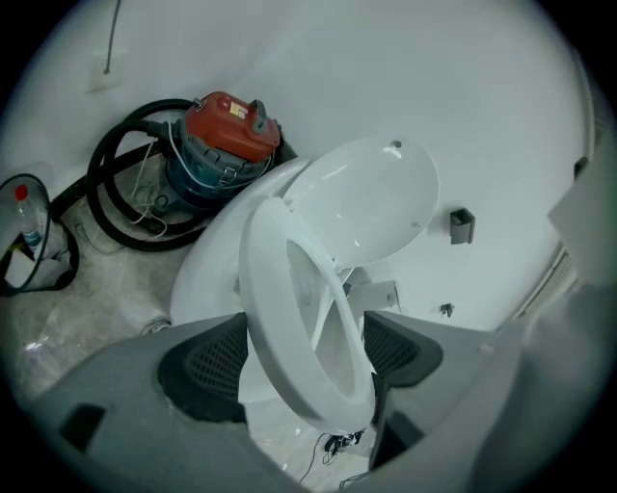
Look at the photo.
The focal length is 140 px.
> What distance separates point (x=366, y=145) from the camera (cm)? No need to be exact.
28 cm.
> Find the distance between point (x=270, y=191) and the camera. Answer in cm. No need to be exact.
32 cm.
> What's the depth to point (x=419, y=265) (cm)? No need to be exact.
89 cm.
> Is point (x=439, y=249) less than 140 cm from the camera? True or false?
True.
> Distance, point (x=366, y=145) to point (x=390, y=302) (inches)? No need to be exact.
31 in.
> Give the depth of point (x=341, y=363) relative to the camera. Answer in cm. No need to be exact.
68 cm.
